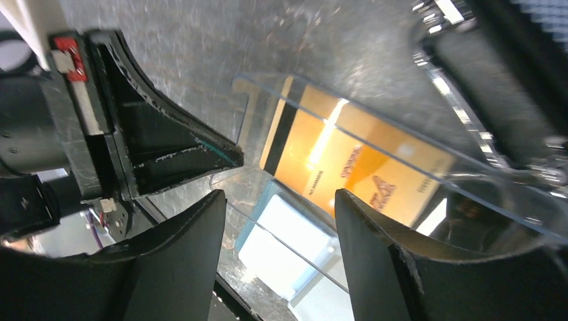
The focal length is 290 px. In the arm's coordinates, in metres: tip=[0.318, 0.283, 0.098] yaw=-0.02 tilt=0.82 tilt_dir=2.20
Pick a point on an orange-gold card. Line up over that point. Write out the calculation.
Orange-gold card: at (320, 160)
Spot straight below the gripper: (345, 157)
Error right in the picture ≈ -0.021 m
Error up in the picture ≈ -0.005 m
Picture right, in the arm's axes = (cos(yaw), sin(yaw)) = (cos(-0.02), sin(-0.02)) = (1.000, -0.020)
Picture up, in the arm's axes = (-sin(yaw), cos(yaw)) = (0.020, 1.000)
Move = error right · picture right + error up · picture up = -0.021 · (1.000, -0.020) + (-0.005) · (0.020, 1.000) = (-0.021, -0.005) m
Target = tip + move = (0.318, 0.283) + (-0.021, -0.005) = (0.297, 0.278) m
Length of the move = √((-0.021)² + (-0.005)²) = 0.022 m
Lined up before moving (within 0.02 m)? 0.022 ≥ 0.02, so no
